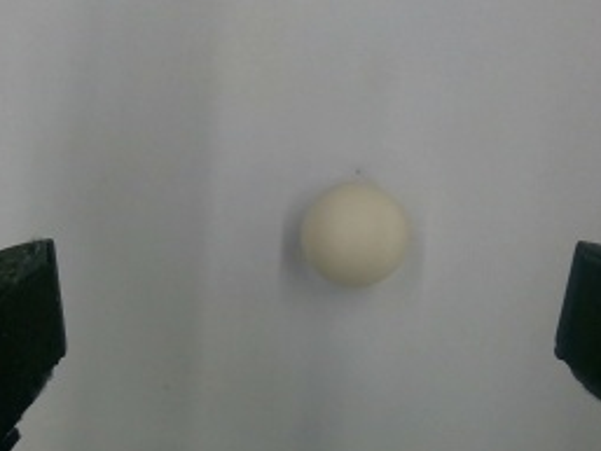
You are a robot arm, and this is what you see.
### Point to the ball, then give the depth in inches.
(356,232), 7 inches

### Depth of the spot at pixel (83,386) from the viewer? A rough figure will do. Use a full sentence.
From the look of it, the spot at pixel (83,386) is 9 inches from the camera.

